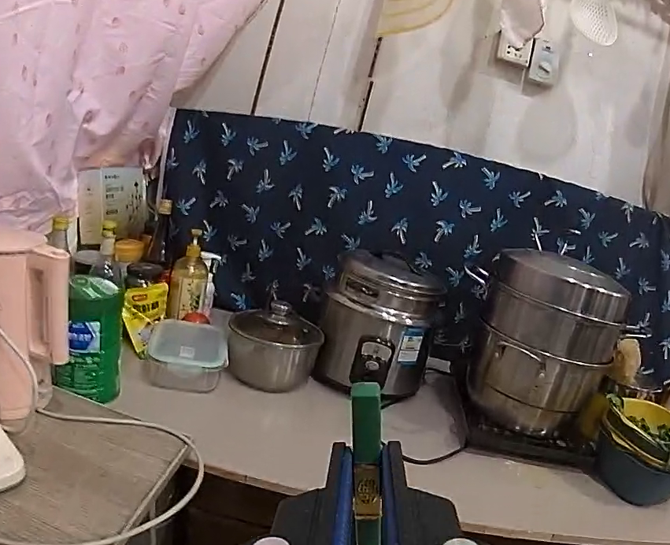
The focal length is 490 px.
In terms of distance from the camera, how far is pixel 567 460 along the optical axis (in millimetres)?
810

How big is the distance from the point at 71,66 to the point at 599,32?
1105 mm

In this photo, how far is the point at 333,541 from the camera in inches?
2.89

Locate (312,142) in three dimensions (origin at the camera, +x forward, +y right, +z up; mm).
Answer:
(1130, -55, 312)

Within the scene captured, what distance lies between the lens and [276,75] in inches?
47.74

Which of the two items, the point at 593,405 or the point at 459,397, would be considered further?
the point at 459,397

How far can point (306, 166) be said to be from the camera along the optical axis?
1146 mm

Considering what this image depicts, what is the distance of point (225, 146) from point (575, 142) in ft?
2.999

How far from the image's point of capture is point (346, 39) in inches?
46.35

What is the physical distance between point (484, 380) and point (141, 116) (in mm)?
926

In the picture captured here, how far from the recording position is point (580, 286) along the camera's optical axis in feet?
2.471

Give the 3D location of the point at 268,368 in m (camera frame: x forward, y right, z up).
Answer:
(0.886, -0.126, -0.176)

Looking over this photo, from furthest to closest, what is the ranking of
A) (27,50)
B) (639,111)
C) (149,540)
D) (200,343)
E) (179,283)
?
(639,111), (179,283), (200,343), (149,540), (27,50)

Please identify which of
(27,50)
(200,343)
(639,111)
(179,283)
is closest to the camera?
(27,50)

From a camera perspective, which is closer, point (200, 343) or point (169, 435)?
point (169, 435)

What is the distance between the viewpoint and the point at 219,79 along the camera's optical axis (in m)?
1.217

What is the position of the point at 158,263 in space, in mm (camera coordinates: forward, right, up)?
(1034, -393, 27)

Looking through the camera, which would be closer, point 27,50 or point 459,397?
point 27,50

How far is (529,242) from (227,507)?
89.0 centimetres

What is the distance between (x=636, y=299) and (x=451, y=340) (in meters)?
0.501

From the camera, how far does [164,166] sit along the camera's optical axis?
1192 millimetres

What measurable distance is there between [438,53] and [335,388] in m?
0.880

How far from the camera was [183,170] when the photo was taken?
1198 millimetres
